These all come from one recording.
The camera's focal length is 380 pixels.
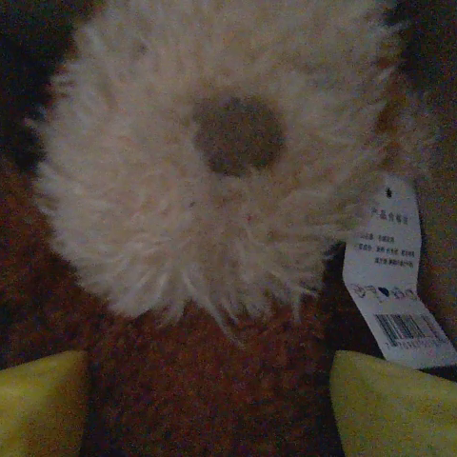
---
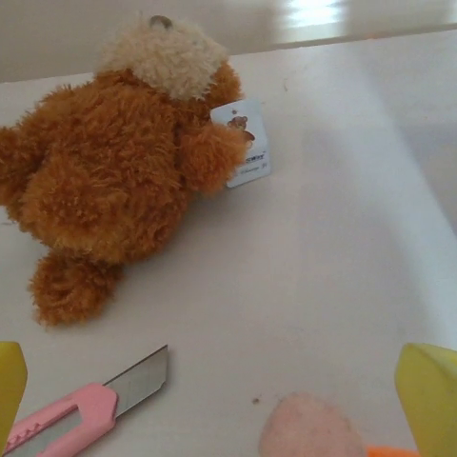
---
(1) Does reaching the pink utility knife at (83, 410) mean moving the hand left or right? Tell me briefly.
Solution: Easy: left.
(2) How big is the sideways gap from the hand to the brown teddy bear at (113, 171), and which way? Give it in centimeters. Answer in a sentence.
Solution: It comes to 4.6 cm to the left.
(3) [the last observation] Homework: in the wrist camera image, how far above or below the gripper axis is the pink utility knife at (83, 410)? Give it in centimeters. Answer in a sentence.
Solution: Offset is 7.7 cm down.
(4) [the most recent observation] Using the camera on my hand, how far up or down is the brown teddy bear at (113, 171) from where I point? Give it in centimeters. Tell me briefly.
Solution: Approximately 1.7 cm up.
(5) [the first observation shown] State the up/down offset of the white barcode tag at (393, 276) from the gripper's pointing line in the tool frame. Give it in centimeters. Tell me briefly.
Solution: Approximately 2.1 cm up.
